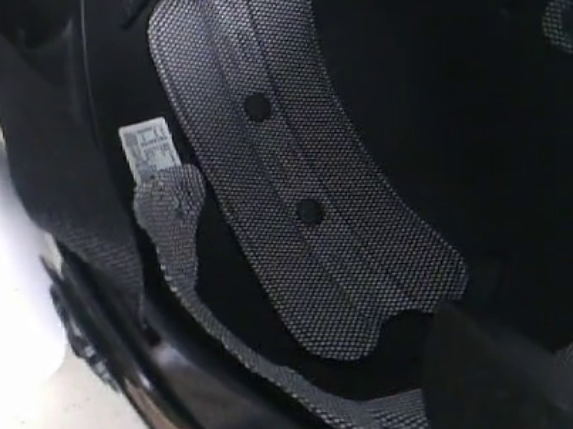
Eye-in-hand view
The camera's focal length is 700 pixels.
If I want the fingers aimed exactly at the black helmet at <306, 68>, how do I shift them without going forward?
Right by 5.3 centimetres, up by 0.5 centimetres

